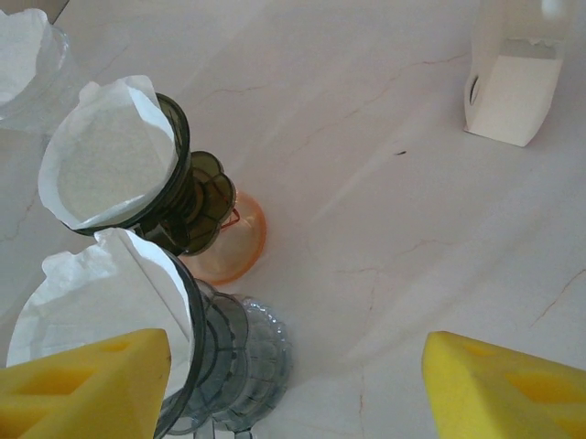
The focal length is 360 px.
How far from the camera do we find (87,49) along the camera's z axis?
0.587 meters

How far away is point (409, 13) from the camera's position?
43.3 cm

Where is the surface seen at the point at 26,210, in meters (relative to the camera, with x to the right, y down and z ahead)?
(-0.354, -0.012, 0.476)

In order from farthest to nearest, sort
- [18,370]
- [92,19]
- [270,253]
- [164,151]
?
[92,19] > [270,253] > [164,151] > [18,370]

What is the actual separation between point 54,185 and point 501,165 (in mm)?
364

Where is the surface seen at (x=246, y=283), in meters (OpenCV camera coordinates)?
(-0.043, 0.063, 0.352)

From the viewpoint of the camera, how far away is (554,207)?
30.4cm

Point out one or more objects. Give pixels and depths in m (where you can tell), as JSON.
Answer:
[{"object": "clear grey dripper", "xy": [229, 357]}, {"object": "white paper coffee filter", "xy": [101, 293], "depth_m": 0.193}, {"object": "bottle", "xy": [517, 82], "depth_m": 0.352}, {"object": "dark dripper", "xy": [188, 201], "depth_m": 0.263}]

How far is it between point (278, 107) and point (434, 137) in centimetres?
18.0

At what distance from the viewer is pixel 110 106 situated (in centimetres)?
24.7

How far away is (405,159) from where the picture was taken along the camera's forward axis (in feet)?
1.178

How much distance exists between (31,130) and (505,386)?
1.192 ft

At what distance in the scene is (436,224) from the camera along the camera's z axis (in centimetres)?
32.6

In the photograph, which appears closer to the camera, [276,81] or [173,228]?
[173,228]

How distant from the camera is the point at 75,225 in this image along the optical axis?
0.210 metres

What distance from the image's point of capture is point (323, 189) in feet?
1.214

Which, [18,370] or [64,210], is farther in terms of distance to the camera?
[64,210]

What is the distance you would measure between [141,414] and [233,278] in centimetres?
27.3
